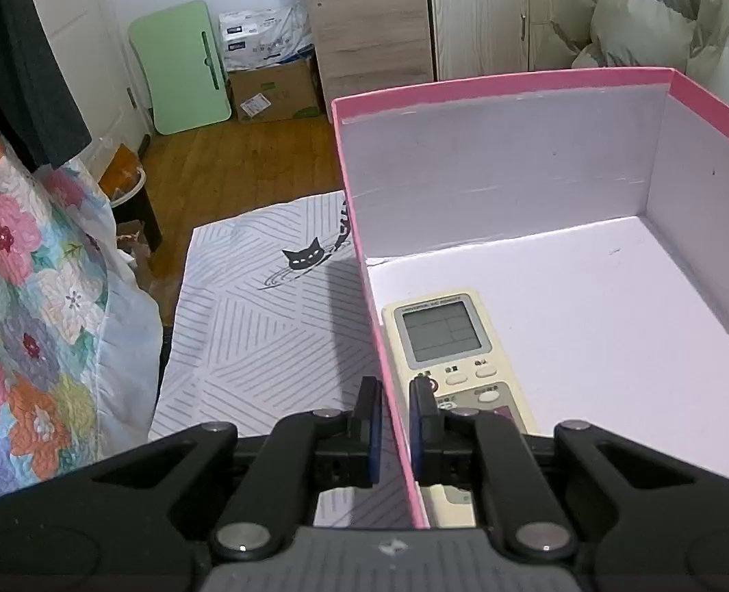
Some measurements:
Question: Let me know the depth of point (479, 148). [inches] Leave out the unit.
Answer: 10.5

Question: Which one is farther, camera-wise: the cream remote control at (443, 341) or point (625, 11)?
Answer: point (625, 11)

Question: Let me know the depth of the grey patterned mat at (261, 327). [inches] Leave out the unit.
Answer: 11.4

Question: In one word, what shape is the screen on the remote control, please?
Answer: Rectangular

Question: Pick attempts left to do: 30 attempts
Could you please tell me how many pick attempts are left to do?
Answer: 30 attempts

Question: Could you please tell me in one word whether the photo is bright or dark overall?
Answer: Bright

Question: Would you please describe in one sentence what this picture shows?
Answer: A dark gripper is positioned over the pink-edged wall of an open white box holding a cream remote control, with a patterned cloth, floral fabric and a wooden floor around it.

